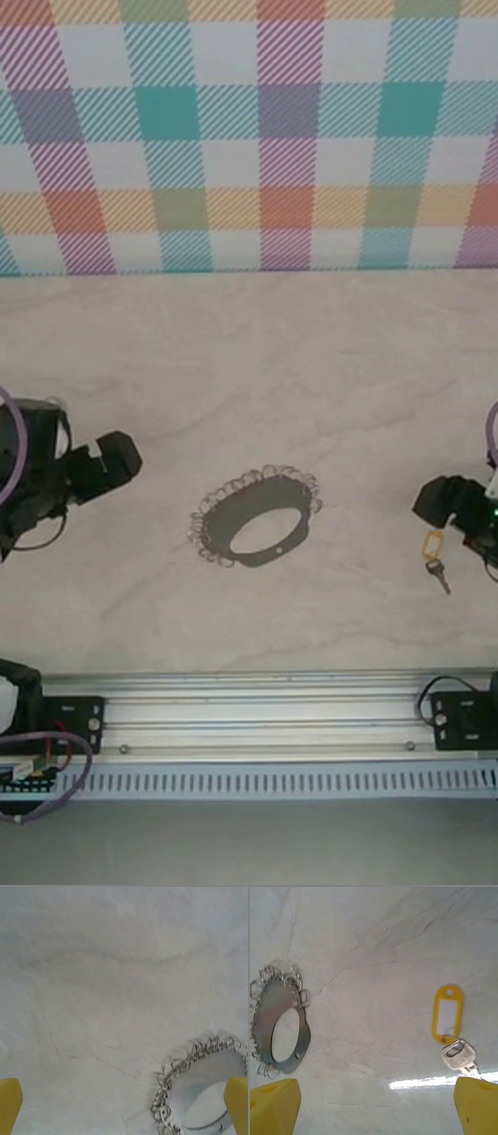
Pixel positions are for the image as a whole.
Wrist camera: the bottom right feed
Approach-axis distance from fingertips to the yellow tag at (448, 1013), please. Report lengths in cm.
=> 7.9 cm
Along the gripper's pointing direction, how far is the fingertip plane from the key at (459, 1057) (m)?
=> 0.065 m
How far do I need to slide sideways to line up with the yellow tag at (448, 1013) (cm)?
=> Right by 5.9 cm
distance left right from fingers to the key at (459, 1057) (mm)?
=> Right by 69 mm
